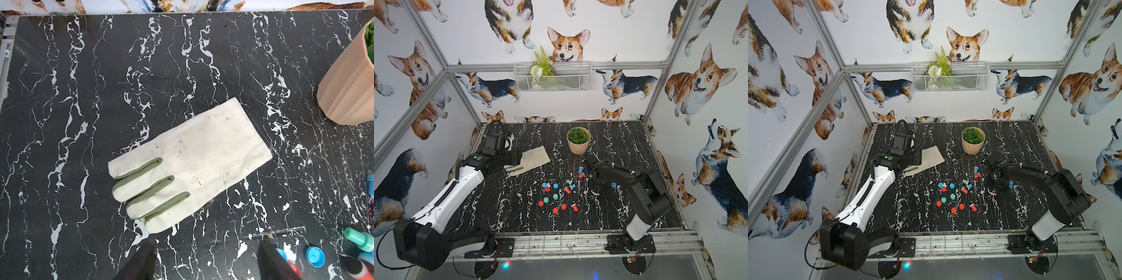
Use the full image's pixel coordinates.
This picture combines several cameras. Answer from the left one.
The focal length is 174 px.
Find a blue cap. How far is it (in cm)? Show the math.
Pixel: (314, 256)
Endpoints: (306, 250), (324, 262)
Span in the image = √((324 − 306)² + (262 − 250)²) = 22 px
Physical span ≈ 3.2 cm
Distance from the camera = focal length × physical span ÷ span in the image = 174 × 3.2 ÷ 22 = 25.3 cm
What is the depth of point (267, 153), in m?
0.31
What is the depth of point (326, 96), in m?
0.32
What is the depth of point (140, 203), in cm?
26.4
